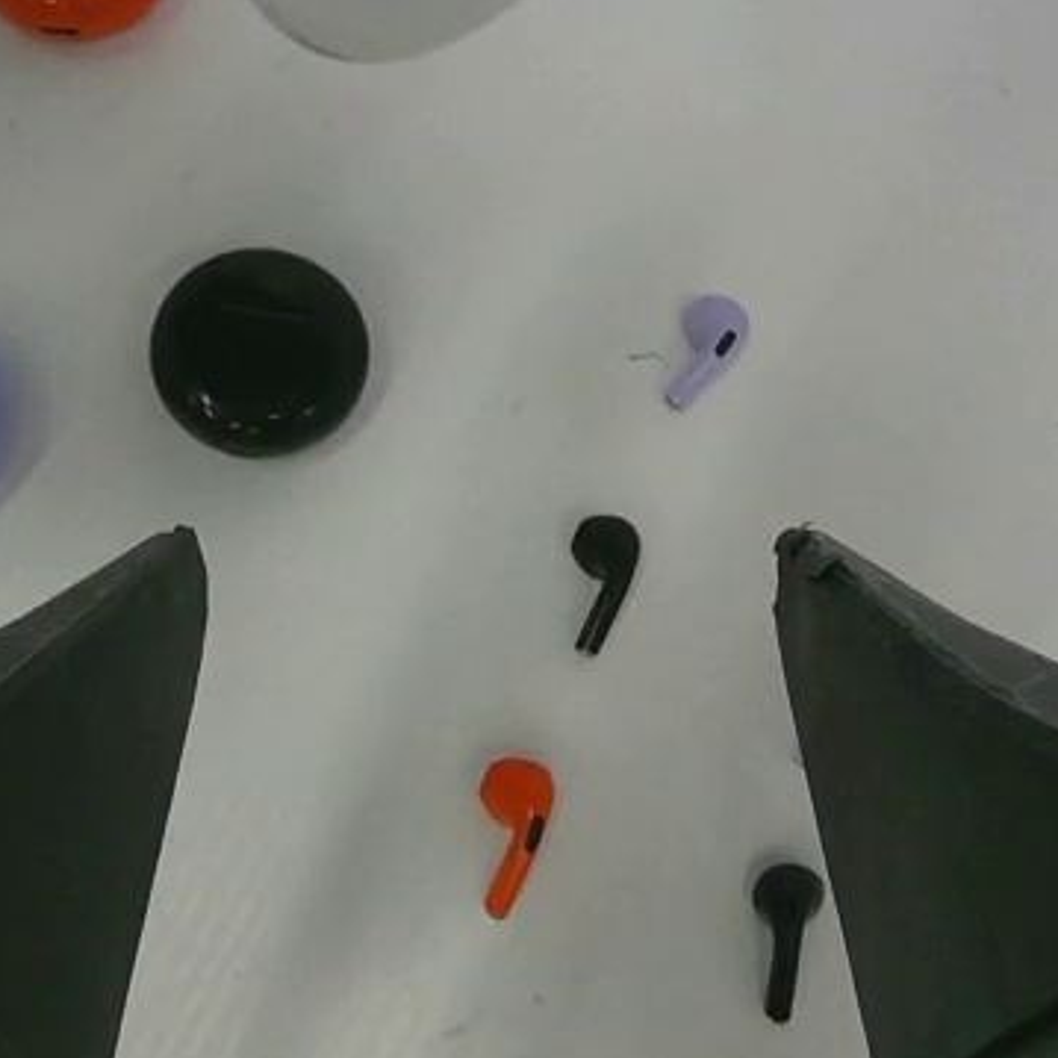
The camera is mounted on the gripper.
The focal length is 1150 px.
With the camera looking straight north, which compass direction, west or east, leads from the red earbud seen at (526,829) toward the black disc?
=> west
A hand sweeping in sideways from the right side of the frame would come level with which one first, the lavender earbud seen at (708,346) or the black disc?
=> the lavender earbud
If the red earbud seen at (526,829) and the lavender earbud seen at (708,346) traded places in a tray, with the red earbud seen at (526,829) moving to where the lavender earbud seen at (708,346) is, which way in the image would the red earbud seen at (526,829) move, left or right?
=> right
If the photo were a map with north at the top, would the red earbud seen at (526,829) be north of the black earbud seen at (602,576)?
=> no
